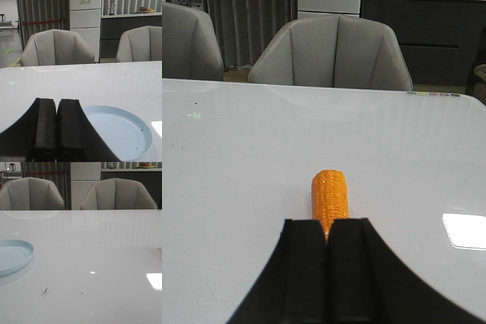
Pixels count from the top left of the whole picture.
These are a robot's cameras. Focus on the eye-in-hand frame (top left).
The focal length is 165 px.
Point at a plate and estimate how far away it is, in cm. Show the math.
Location: (118, 131)
Opposite edges: (103, 106), (143, 154)
Size in pixels = sqrt((143 - 103)^2 + (154 - 106)^2) = 62 px
Actual size ≈ 15.6 cm
Distance from the camera = focal length * actual size / size in pixels = 165 * 15.6 / 62 = 41.5 cm
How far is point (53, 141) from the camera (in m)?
0.08
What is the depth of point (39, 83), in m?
0.69
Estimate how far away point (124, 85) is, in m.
0.62
